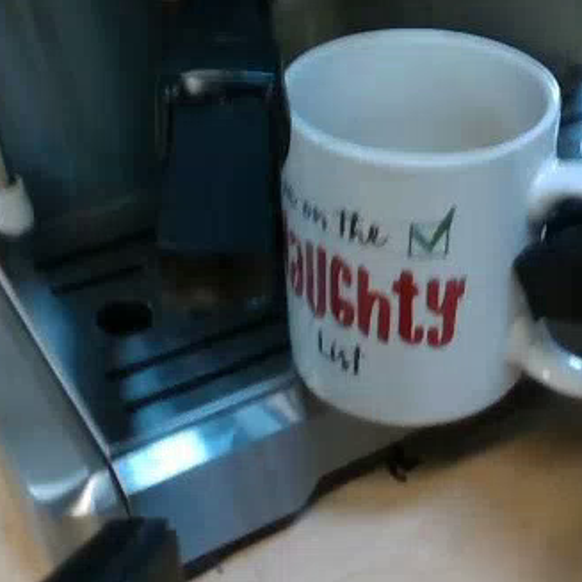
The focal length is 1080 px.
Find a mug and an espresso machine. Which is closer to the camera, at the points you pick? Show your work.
Mug: at (426, 173), depth ≈ 27.5 cm
Espresso machine: at (80, 57), depth ≈ 35.4 cm
Compare the depths: 27.5 < 35.4
Closer to the camera: mug
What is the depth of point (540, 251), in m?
0.30
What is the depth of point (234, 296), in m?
0.20
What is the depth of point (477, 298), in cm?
30.6
